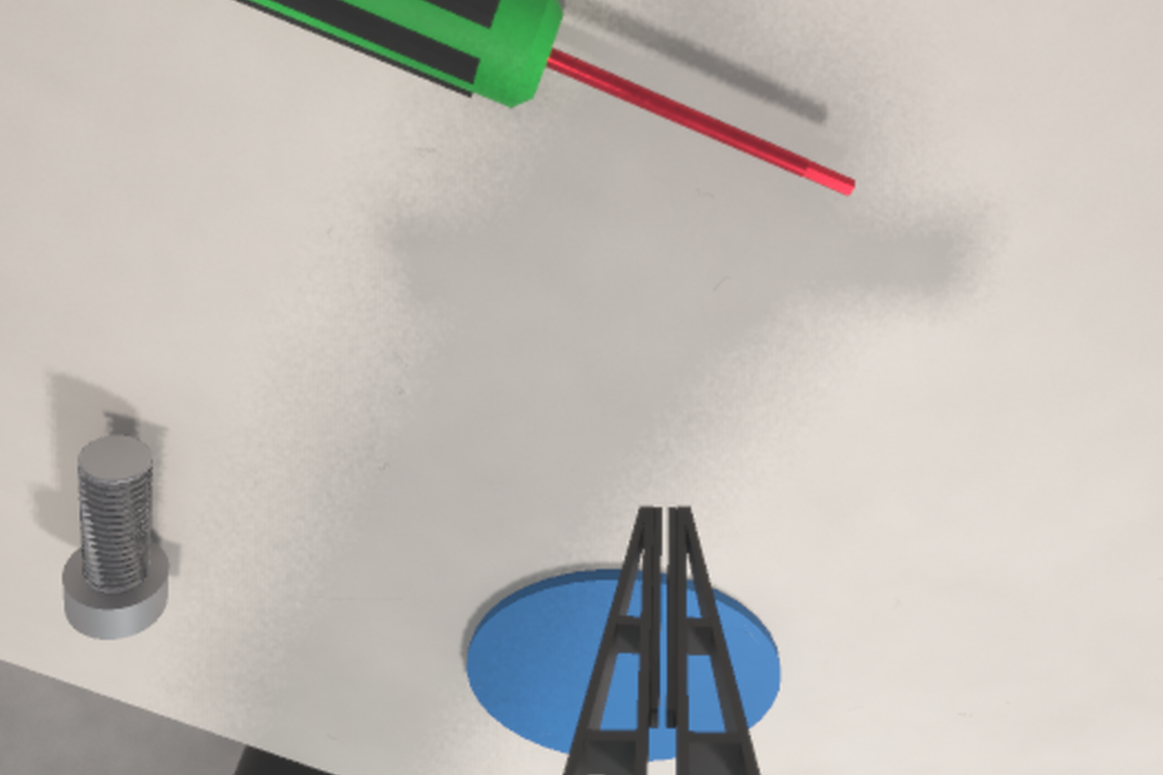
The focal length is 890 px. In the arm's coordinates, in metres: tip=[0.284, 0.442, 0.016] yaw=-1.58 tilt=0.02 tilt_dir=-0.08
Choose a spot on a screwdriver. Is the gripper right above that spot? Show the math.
Screwdriver: pixel (479, 45)
Going straight down, the gripper lands at: (667, 315)
Offset right in the image ~ -0.031 m
Offset up in the image ~ 0.067 m
Image right, in the arm's axes = (cos(yaw), sin(yaw)) = (cos(-1.58), sin(-1.58)) = (-0.009, -1.000)
Image up, in the arm's axes = (-sin(yaw), cos(yaw)) = (1.000, -0.009)
Move = offset right * image right + offset up * image up = -0.031 * (-0.009, -1.000) + 0.067 * (1.000, -0.009) = (0.067, 0.030) m
Target = tip + move = (0.284, 0.442) + (0.067, 0.030) = (0.351, 0.472) m
Distance to move = sqrt(0.067**2 + 0.030**2) = 0.073 m
Lined up (within 0.02 m)? 0.073 >= 0.02, so no
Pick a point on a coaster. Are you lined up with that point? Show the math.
Coaster: pixel (557, 652)
Going straight down, the gripper lands at: (667, 315)
Offset right in the image ~ -0.033 m
Offset up in the image ~ -0.121 m
Image right, in the arm's axes = (cos(yaw), sin(yaw)) = (cos(-1.58), sin(-1.58)) = (-0.009, -1.000)
Image up, in the arm's axes = (-sin(yaw), cos(yaw)) = (1.000, -0.009)
Move = offset right * image right + offset up * image up = -0.033 * (-0.009, -1.000) + (-0.121) * (1.000, -0.009) = (-0.121, 0.034) m
Target = tip + move = (0.284, 0.442) + (-0.121, 0.034) = (0.163, 0.476) m
Distance to move = sqrt((-0.121)**2 + 0.034**2) = 0.126 m
Lined up (within 0.02 m)? 0.126 >= 0.02, so no
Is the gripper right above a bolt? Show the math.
Bolt: pixel (116, 543)
Going straight down, the gripper lands at: (667, 315)
Offset right in the image ~ -0.137 m
Offset up in the image ~ -0.056 m
Image right, in the arm's axes = (cos(yaw), sin(yaw)) = (cos(-1.58), sin(-1.58)) = (-0.009, -1.000)
Image up, in the arm's axes = (-sin(yaw), cos(yaw)) = (1.000, -0.009)
Move = offset right * image right + offset up * image up = -0.137 * (-0.009, -1.000) + (-0.056) * (1.000, -0.009) = (-0.055, 0.138) m
Target = tip + move = (0.284, 0.442) + (-0.055, 0.138) = (0.229, 0.580) m
Distance to move = sqrt((-0.055)**2 + 0.138**2) = 0.149 m
Lined up (within 0.02 m)? 0.149 >= 0.02, so no
